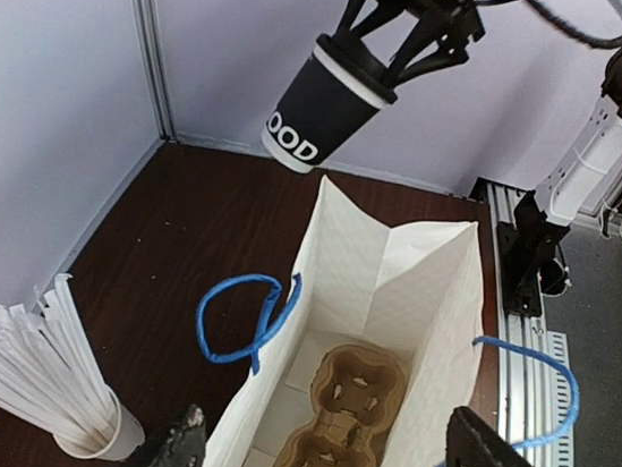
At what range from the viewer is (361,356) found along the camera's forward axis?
1.475 feet

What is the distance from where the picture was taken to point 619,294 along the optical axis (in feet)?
1.84

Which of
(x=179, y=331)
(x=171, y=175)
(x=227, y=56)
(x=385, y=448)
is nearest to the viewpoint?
(x=385, y=448)

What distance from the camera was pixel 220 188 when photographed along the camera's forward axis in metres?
0.70

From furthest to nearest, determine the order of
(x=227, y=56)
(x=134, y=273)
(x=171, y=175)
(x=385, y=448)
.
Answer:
(x=171, y=175) → (x=227, y=56) → (x=134, y=273) → (x=385, y=448)

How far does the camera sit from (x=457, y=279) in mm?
320

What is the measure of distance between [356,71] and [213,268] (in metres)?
0.40

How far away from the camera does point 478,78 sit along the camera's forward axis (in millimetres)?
585

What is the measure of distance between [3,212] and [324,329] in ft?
1.64

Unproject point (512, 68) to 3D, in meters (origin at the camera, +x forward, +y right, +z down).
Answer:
(0.550, 0.345, -0.284)

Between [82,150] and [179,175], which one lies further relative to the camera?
[179,175]

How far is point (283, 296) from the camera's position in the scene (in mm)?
560

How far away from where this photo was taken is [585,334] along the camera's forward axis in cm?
50.9

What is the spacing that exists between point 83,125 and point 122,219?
0.19m

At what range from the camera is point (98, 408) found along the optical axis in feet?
1.07

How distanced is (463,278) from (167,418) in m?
0.39

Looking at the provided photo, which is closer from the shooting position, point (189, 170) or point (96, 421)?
point (96, 421)

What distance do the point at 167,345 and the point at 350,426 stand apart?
0.27m

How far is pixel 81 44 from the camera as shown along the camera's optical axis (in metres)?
0.51

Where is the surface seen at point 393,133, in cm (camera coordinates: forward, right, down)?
(71.5, 16.1, -19.6)

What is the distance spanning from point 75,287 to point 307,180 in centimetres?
46.1

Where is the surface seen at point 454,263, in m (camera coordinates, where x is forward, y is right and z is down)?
(0.322, 0.128, 0.027)

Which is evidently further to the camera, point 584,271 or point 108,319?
point 584,271
